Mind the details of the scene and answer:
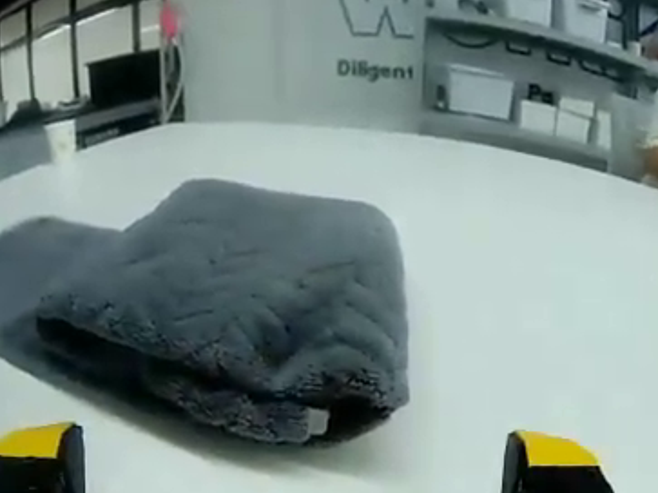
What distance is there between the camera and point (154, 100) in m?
2.521

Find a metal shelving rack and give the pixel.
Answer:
(553, 42)

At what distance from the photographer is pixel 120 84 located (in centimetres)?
311.4

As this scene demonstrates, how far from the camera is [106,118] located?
2.118m

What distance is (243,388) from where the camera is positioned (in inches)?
5.64

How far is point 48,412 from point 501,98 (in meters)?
2.327

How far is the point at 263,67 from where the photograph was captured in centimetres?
245.3

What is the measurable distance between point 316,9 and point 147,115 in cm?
144.5

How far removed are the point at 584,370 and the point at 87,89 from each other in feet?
15.450

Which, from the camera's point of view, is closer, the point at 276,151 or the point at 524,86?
the point at 276,151

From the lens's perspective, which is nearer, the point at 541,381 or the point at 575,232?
the point at 541,381

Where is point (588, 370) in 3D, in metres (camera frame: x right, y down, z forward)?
(0.168, 0.076, 0.195)

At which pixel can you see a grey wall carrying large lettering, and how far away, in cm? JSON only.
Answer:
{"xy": [379, 4], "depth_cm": 219.0}

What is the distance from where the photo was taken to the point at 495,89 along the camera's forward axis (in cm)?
191.8

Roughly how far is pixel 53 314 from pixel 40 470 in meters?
0.109

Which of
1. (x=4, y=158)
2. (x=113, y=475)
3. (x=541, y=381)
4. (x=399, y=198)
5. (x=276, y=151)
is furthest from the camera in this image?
(x=4, y=158)

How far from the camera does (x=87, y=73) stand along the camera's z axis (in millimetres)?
3361

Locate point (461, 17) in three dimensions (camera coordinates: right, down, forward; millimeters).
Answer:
(686, -1130, 1583)

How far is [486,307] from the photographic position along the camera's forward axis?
0.259m
